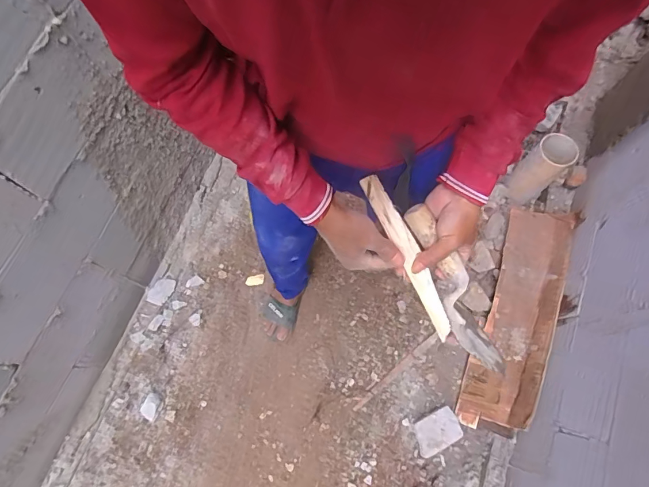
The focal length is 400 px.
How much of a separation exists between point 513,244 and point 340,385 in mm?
741

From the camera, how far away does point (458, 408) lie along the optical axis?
4.177 feet

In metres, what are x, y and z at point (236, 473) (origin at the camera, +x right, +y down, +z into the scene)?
(-0.262, 0.687, 1.205)

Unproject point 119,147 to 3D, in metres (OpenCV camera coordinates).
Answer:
(-0.483, -0.226, 0.952)

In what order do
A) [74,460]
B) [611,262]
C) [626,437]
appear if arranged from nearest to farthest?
[626,437]
[611,262]
[74,460]

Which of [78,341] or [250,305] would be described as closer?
[78,341]

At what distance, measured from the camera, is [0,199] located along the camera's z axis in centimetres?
70.9

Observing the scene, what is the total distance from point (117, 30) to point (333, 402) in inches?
46.18

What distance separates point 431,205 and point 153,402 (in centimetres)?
109.4

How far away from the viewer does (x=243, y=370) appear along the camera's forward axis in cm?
129.5

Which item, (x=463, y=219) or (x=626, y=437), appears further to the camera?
(x=626, y=437)

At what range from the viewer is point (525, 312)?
4.312 ft

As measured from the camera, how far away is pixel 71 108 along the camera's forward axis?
780 mm

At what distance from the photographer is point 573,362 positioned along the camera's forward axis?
1066 millimetres

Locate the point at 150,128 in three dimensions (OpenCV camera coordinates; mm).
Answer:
(-450, -298, 1041)

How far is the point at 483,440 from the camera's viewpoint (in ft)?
4.08

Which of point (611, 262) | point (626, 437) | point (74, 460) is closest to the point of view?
point (626, 437)

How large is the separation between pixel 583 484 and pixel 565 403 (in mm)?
207

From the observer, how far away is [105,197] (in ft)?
3.18

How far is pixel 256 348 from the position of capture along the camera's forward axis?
131.5 centimetres

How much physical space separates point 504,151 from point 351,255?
21.9cm

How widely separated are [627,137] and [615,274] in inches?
19.02

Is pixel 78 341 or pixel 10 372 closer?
pixel 10 372
